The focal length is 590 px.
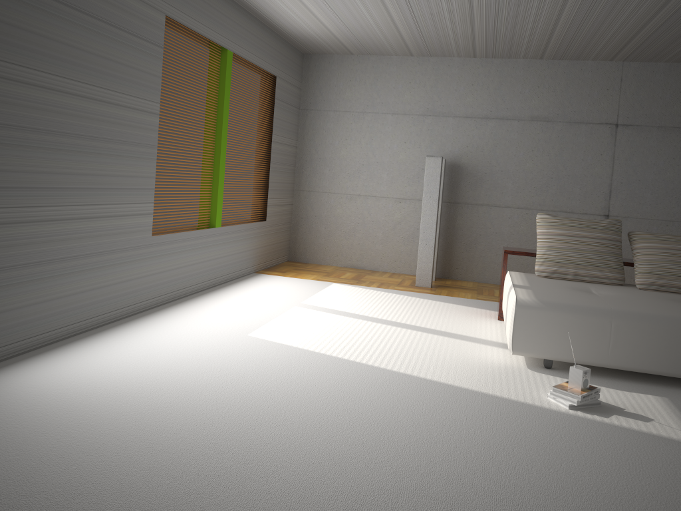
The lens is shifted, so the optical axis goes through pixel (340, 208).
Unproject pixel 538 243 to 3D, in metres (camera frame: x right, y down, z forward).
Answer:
(1.92, 0.34, 5.72)

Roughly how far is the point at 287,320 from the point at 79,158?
222 cm

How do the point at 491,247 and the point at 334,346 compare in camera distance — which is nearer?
the point at 334,346

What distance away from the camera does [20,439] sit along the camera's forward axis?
8.77ft

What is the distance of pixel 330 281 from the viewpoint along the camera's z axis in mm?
7485

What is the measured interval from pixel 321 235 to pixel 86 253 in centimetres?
478

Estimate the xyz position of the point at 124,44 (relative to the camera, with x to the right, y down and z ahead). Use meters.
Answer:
(-1.68, -1.28, 4.58)

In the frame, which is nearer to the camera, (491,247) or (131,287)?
(131,287)

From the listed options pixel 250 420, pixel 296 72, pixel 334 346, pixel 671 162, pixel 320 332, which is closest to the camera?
pixel 250 420

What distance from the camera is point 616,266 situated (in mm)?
5404

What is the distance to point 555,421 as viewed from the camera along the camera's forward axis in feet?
11.1

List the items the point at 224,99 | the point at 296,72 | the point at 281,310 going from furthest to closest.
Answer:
the point at 296,72 → the point at 224,99 → the point at 281,310

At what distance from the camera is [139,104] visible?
4837mm

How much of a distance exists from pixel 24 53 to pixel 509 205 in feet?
20.8

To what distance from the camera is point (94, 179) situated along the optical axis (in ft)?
14.3

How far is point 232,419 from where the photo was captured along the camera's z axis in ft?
10.1

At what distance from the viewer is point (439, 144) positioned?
8395 millimetres

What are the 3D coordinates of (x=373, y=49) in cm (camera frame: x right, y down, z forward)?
(46, -222, 822)

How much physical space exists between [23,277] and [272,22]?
14.8 feet

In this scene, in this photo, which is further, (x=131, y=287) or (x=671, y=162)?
(x=671, y=162)

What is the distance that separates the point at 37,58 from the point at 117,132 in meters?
0.95

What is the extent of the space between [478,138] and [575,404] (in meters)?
5.20

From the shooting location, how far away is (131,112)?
4739 millimetres
